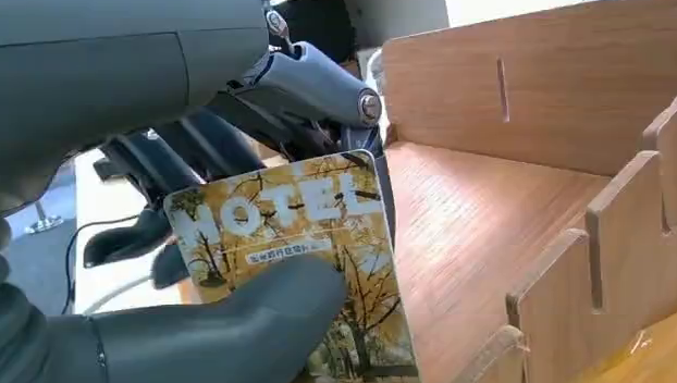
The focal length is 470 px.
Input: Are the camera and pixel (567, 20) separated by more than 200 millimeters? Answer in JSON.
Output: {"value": false}
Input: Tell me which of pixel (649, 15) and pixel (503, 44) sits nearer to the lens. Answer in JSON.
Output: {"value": "pixel (649, 15)"}
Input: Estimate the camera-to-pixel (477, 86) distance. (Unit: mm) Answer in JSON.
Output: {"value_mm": 220}
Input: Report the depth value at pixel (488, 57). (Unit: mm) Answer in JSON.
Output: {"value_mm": 208}
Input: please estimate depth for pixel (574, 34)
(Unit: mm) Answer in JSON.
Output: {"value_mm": 169}
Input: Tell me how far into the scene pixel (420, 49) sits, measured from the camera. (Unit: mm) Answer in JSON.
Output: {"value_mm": 246}
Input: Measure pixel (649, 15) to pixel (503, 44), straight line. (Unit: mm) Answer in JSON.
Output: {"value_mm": 59}
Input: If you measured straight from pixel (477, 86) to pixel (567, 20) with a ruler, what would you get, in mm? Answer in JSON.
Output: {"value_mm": 55}
